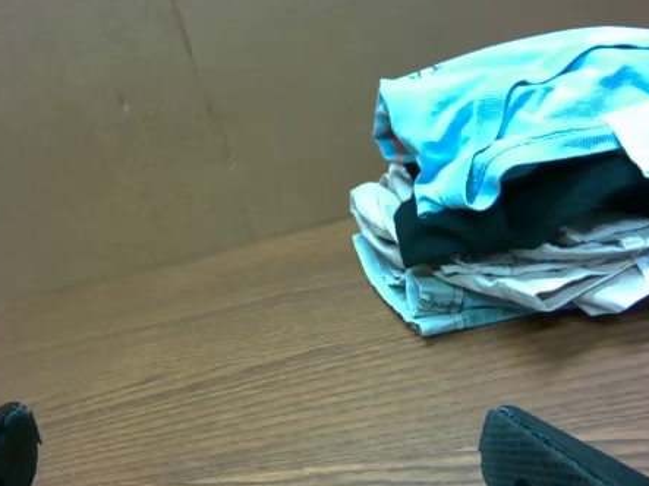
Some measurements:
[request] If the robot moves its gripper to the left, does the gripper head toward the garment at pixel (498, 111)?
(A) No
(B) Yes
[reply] A
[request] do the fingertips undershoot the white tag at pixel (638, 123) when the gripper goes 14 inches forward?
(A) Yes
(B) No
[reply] B
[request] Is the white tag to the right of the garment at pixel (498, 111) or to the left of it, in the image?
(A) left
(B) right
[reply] B
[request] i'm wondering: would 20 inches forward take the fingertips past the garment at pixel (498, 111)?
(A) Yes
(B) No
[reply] A
